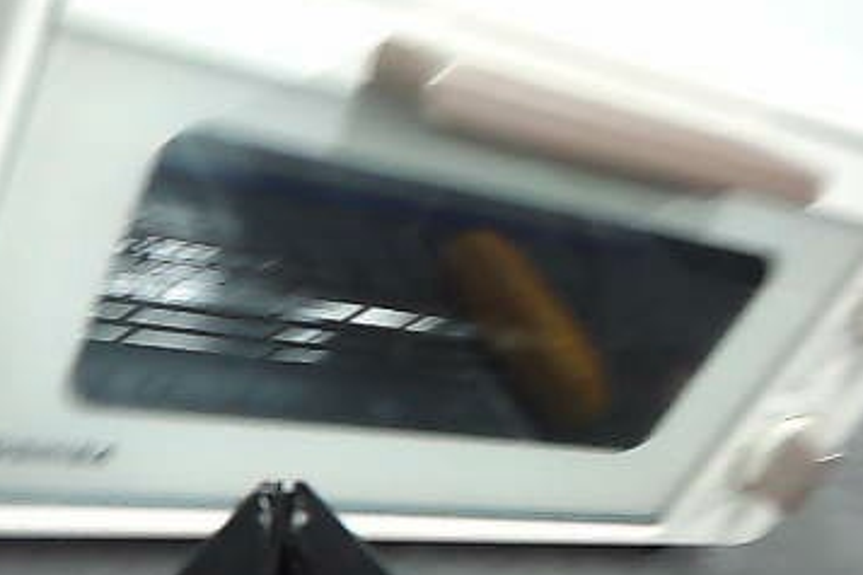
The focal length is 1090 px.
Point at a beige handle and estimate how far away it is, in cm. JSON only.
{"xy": [566, 126], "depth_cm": 25.8}
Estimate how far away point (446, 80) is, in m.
0.243
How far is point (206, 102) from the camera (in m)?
0.249
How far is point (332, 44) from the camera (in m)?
0.249
